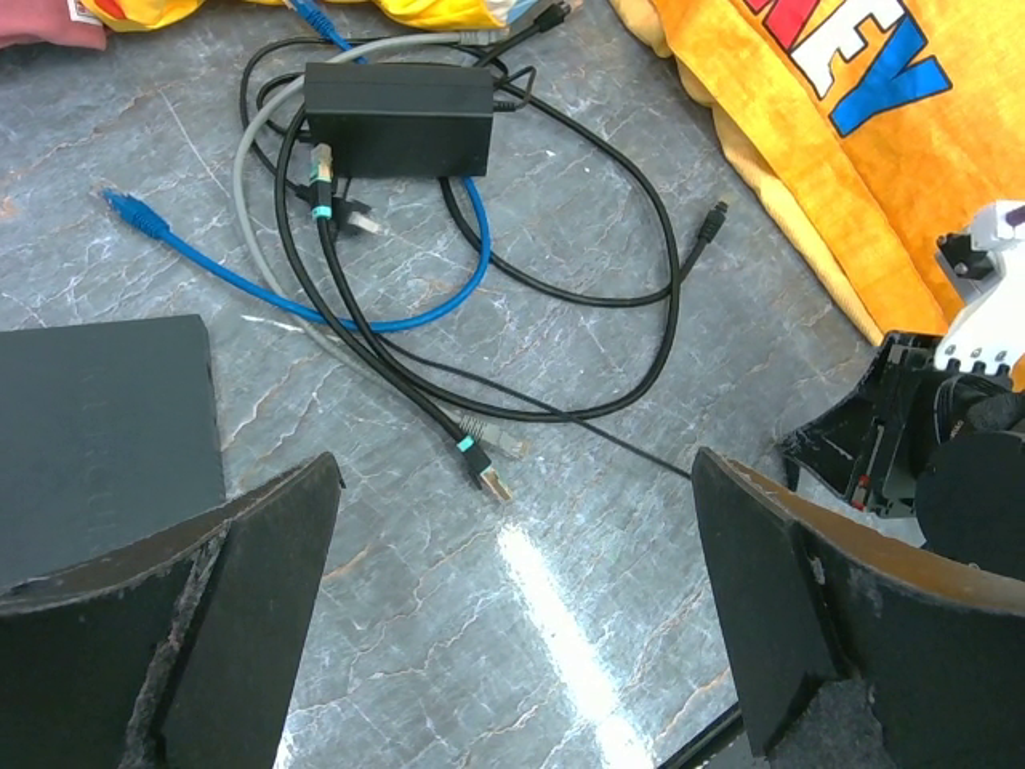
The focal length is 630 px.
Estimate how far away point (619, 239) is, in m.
0.445
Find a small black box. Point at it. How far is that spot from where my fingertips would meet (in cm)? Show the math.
Where the fingertips would meet: at (514, 465), depth ≈ 14.9 cm
Small black box: at (389, 119), depth ≈ 35.0 cm
Ahead = object depth - fingertip depth = 35.0 - 14.9 = 20.1 cm
Right of the fingertips ≈ -7.2 cm
Down from the fingertips ≈ -16.9 cm
Total distance = √(ahead² + right² + down²) = √(20.1² + (-7.2)² + (-16.9)²) = 27.2 cm
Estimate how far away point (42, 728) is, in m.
0.062
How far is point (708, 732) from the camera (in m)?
0.360
